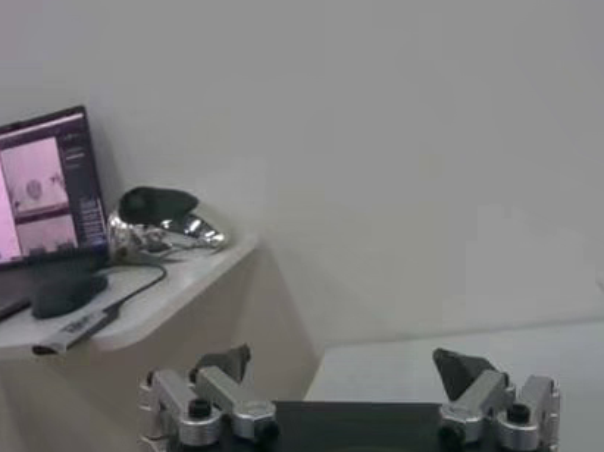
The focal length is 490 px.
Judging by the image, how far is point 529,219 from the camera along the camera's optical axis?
66.6cm

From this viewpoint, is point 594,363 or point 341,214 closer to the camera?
point 594,363

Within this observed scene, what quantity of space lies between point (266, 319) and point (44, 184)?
43.5 cm

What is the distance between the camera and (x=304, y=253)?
766 mm

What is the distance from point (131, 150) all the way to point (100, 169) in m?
0.07

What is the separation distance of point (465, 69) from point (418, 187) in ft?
0.56

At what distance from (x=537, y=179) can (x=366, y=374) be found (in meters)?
0.36

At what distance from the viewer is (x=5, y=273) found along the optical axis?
844 millimetres

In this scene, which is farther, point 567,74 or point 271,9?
point 271,9

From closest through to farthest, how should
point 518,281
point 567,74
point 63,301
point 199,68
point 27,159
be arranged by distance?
1. point 63,301
2. point 567,74
3. point 518,281
4. point 199,68
5. point 27,159

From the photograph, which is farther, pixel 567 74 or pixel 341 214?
pixel 341 214

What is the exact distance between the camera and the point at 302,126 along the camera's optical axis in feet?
2.38

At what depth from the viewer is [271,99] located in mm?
730

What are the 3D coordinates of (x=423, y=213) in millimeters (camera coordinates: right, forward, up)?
(179, 704, 18)

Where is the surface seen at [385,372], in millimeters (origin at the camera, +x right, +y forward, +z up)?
(119, 674, -207)

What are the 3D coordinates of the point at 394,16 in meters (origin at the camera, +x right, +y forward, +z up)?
(0.126, 0.661, 0.283)

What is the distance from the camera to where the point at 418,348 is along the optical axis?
71.5cm

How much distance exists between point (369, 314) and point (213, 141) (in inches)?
14.37

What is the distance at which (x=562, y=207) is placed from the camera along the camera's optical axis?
65.2 cm

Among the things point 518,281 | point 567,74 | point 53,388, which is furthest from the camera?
point 53,388

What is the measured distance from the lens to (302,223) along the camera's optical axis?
75.7 centimetres

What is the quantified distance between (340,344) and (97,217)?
0.45m

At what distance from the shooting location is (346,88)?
27.47 inches
